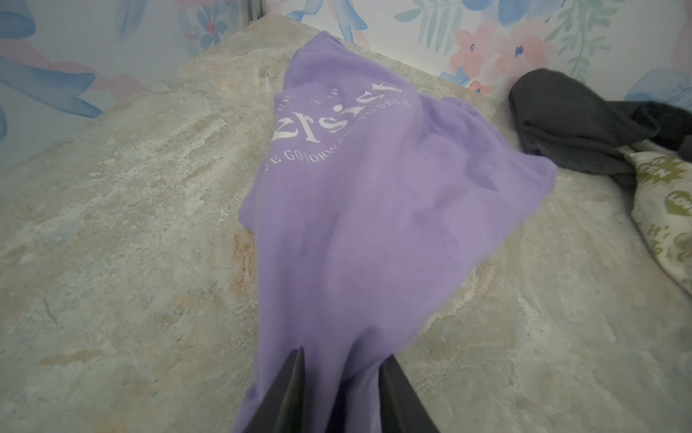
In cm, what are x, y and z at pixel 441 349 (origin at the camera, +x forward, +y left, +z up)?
(17.8, -7.4, -8.8)

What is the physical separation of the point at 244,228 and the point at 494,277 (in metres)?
0.223

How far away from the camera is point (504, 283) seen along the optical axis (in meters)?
0.217

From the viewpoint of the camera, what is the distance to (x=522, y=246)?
0.800ft

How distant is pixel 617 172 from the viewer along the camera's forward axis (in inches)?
12.59

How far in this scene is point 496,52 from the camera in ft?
1.251

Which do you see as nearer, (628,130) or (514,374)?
(514,374)

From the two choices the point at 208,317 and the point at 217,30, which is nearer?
the point at 208,317

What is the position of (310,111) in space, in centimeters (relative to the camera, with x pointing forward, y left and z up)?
(22.4, 2.8, 9.5)

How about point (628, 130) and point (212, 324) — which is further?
point (628, 130)

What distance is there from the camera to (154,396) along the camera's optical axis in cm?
13.8

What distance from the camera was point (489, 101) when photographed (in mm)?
391

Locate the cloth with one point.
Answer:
(374, 224)

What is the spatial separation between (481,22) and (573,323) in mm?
394

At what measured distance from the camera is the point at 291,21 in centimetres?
41.2

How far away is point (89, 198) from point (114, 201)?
0.017m

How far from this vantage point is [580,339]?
20.2cm

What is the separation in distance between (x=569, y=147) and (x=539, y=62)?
0.453 ft
